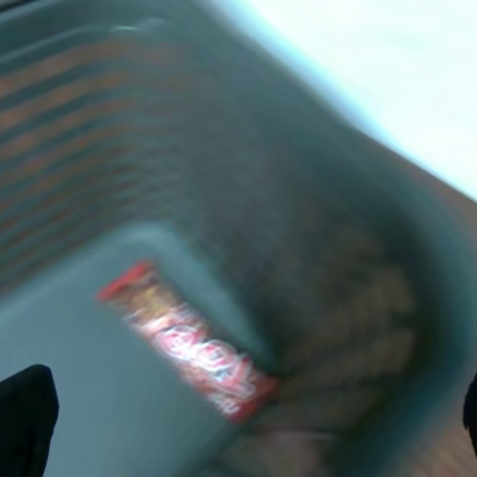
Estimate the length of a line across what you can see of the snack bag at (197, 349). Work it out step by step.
Real size: about 18.4 cm
Edges: (121, 277), (257, 406)
Size in pixels = sqrt((257 - 121)^2 + (406 - 277)^2) = 187 px
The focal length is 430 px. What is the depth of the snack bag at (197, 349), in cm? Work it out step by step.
Depth = focal length * real size / size in pixels = 430 * 18.4 / 187 = 42.3 cm
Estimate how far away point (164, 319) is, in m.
0.421
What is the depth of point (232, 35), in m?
0.247
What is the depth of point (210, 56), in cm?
26.6
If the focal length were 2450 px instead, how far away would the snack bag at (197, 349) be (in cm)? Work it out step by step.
Depth = focal length * real size / size in pixels = 2450 * 18.4 / 187 = 241.1 cm
